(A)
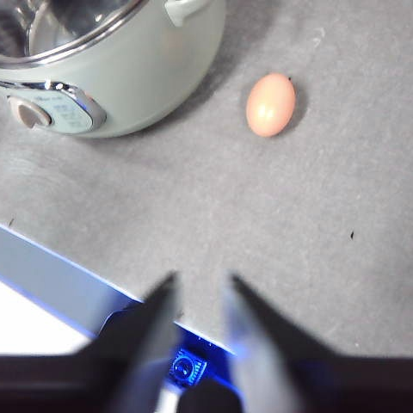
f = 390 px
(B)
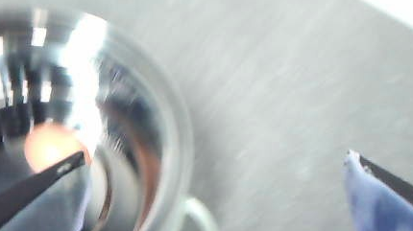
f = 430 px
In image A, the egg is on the right.
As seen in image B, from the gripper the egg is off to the left.
